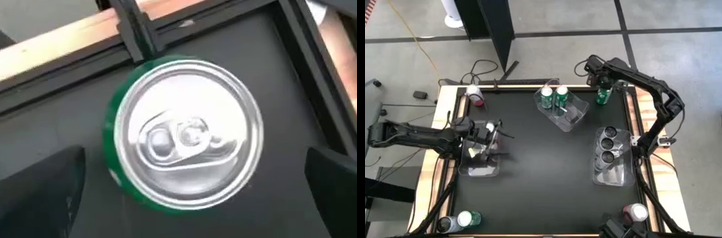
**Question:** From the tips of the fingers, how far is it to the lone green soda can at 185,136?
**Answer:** approximately 1.1 cm

